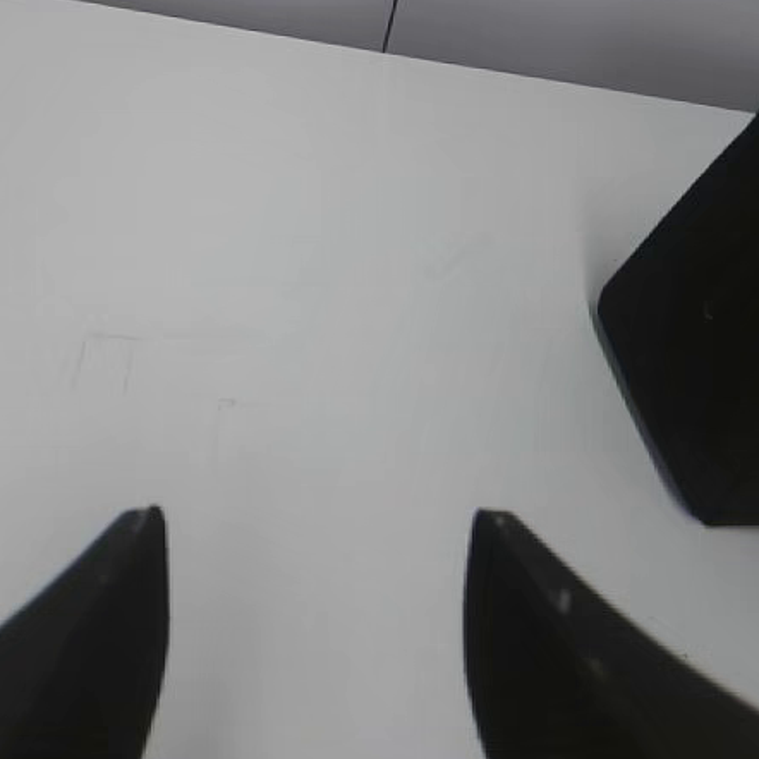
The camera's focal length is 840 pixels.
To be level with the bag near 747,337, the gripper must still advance 9.6 inches.
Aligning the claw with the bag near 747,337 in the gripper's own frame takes 7.4 inches to the right and 2.1 inches down.
